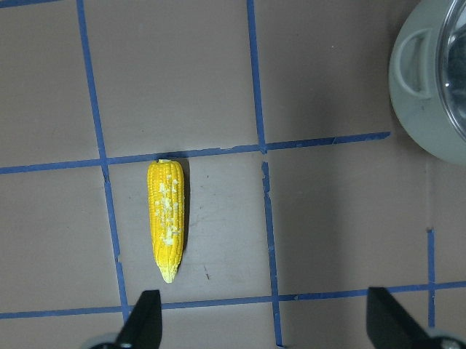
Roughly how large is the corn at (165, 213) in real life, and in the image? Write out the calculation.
Real size ≈ 18.1 cm
Edge pixels: (165, 160), (165, 281)
Size in pixels = 281 - 160 = 121 px
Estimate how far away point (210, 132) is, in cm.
49.2
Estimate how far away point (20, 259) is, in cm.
53.0
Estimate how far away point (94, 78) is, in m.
0.486
